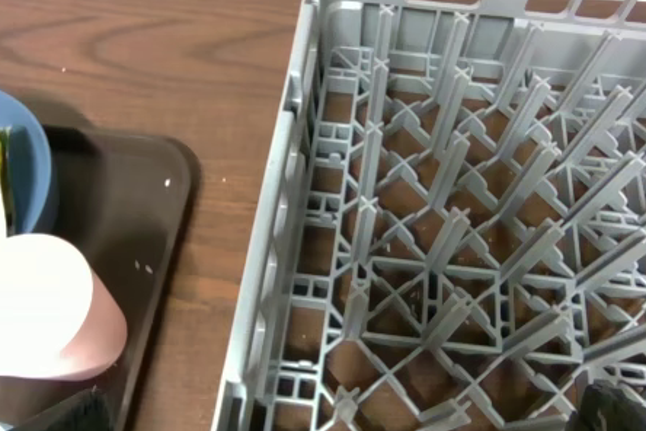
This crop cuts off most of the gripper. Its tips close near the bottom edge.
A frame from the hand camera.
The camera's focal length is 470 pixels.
The pink cup lies to the gripper's left.
Ignoring sideways offset, the pink cup is ahead of the fingertips along the gripper's pointing direction by 5.2 in.
